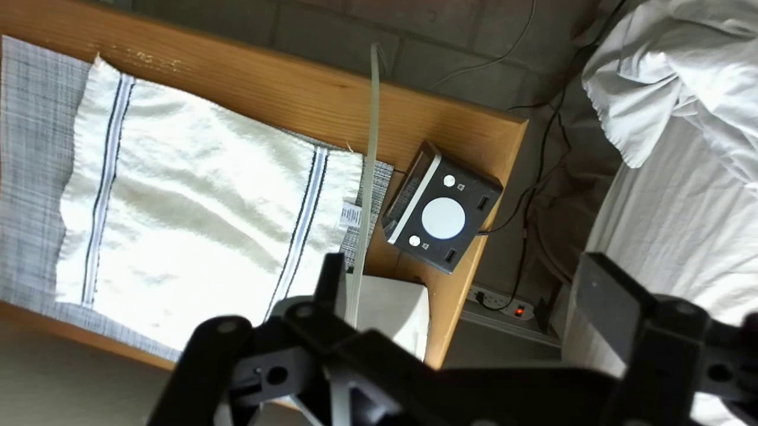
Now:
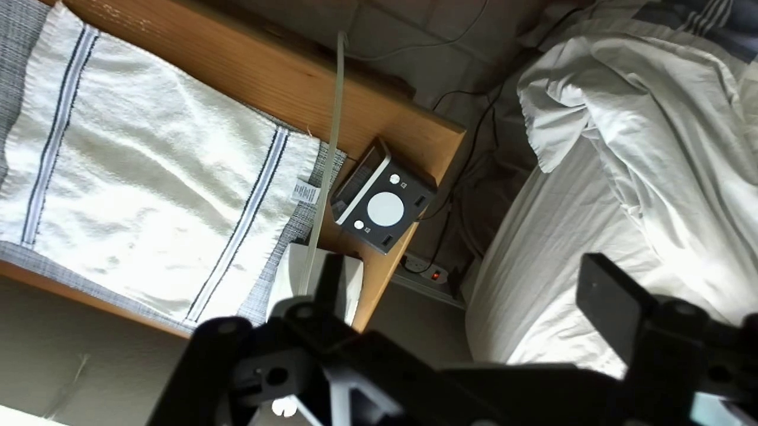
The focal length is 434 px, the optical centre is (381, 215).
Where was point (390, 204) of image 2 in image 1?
[448, 211]
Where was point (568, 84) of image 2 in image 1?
[646, 53]
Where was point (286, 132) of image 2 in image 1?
[326, 152]
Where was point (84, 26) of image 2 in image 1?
[121, 76]
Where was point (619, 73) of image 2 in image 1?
[710, 24]
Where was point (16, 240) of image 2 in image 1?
[77, 301]
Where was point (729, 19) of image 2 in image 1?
out of view
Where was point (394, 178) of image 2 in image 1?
[449, 180]
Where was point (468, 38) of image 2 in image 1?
[518, 51]
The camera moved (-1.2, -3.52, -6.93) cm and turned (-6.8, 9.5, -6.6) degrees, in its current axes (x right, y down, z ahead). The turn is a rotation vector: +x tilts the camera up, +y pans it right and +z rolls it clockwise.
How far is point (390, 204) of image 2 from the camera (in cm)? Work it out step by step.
In image 1: (448, 211)
Lens distortion: small
With the camera's turn undone = (448, 211) rotated by (6.8, -9.5, 6.6) degrees = (379, 163)
Shift in y = 163 - 204 = -41 px
Pixels from centre = 163 - 215 = -52 px
Depth = (focal length * move down - pixels from centre * move ahead) / shift = (434 * (-3.52) - (-52) * (-6.93)) / (-41) = (-1527.68 - 360.36) / (-41) = -1888.04 / (-41) = 46.0 cm
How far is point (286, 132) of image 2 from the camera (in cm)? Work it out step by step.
In image 1: (326, 152)
Lens distortion: small
With the camera's turn undone = (326, 152) rotated by (6.8, -9.5, 6.6) degrees = (260, 84)
Shift in y = 84 - 132 = -48 px
Pixels from centre = 84 - 215 = -131 px
Depth = (focal length * move down - pixels from centre * move ahead) / shift = (434 * (-3.52) - (-131) * (-6.93)) / (-48) = (-1527.68 - 907.83) / (-48) = -2435.51 / (-48) = 50.7 cm
